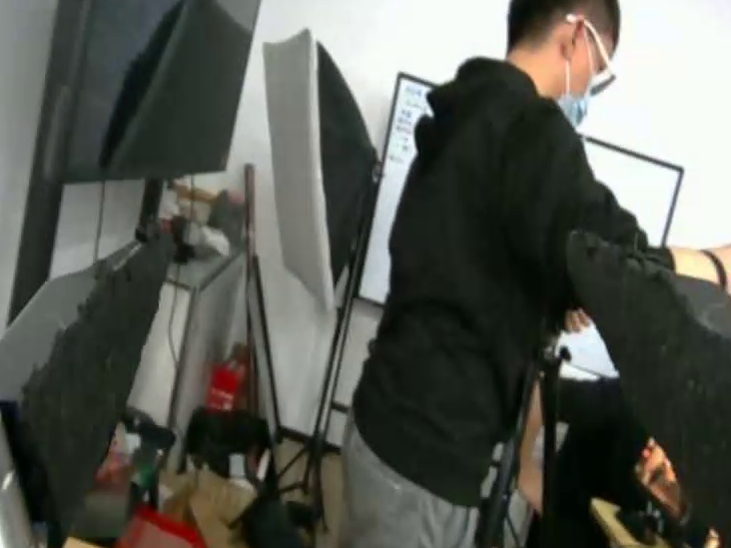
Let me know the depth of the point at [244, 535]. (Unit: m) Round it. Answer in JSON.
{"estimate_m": 1.7}
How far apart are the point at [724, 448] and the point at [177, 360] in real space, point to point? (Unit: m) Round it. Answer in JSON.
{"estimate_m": 1.7}
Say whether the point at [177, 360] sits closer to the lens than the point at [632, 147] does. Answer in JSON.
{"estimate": true}
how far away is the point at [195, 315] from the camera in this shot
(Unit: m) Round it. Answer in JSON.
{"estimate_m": 1.7}
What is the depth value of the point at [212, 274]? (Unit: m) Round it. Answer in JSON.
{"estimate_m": 1.8}
